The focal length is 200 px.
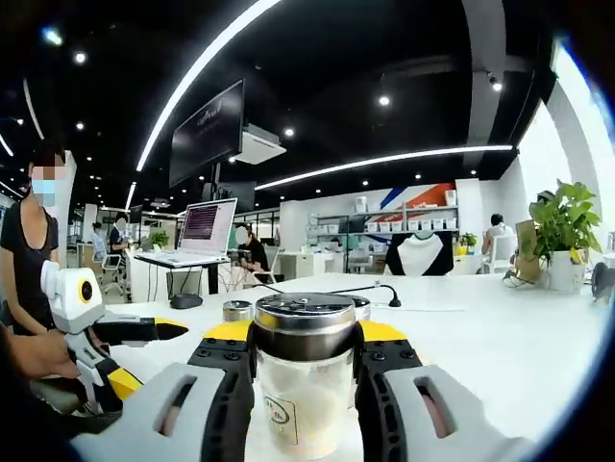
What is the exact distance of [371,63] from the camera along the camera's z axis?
1.731m

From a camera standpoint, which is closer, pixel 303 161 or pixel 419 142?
pixel 419 142

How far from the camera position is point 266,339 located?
85 mm

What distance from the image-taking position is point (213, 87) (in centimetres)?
215.0

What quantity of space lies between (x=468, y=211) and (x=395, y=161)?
219.8 centimetres

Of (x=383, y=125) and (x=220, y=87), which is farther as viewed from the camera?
(x=383, y=125)

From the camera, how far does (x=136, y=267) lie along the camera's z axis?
1395 millimetres

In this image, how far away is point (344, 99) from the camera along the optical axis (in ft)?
8.286

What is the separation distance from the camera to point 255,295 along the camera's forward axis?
0.656 m

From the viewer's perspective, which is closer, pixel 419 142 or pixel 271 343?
pixel 271 343

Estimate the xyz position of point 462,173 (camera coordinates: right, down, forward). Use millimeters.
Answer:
(3950, -1433, 3822)

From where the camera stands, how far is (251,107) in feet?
8.905

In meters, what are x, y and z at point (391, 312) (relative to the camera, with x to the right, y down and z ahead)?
(0.217, 0.206, 0.451)

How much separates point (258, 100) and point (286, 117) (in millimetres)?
629

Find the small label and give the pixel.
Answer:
(280, 406)

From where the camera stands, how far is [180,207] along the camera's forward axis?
5.677 meters

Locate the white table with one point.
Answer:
(500,346)

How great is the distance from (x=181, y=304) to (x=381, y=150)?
4419 millimetres

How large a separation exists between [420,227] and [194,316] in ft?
16.491
